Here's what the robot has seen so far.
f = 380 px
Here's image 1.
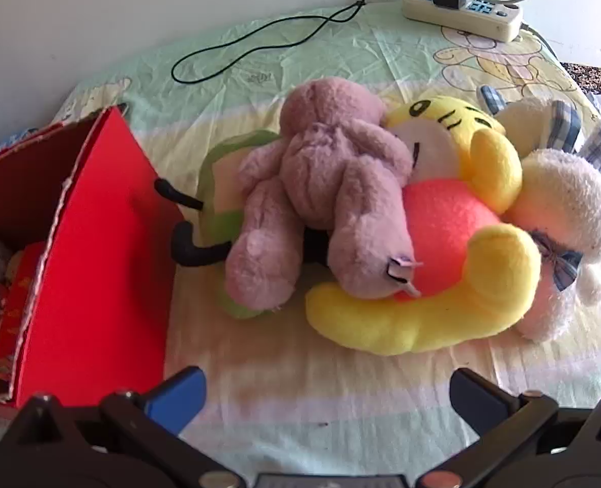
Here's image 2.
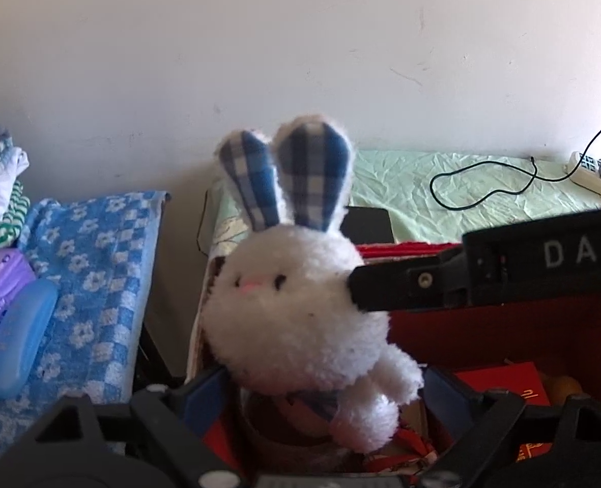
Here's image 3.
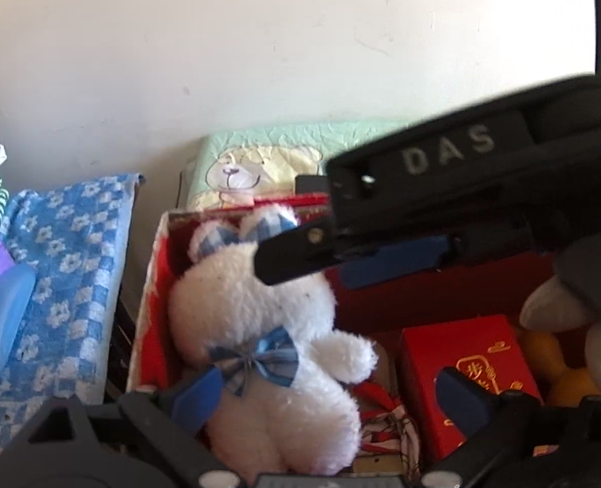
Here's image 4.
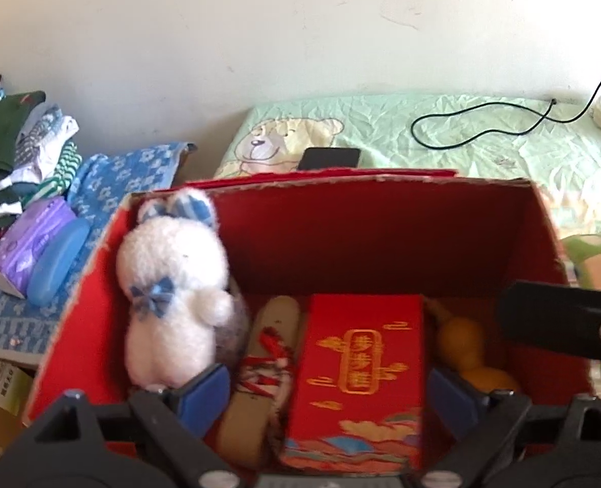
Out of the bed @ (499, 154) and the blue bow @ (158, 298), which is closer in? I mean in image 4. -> the blue bow
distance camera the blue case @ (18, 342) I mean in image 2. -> approx. 0.280 m
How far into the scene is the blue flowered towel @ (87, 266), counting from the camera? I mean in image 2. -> approx. 0.401 m
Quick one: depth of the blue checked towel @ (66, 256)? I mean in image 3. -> approx. 0.386 m
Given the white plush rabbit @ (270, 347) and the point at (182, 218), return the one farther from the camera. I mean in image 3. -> the point at (182, 218)
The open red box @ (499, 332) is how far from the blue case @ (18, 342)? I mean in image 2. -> approx. 0.420 m
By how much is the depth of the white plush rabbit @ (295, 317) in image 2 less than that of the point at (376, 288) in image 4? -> 0.167 m
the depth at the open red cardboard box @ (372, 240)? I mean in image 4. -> approx. 0.264 m
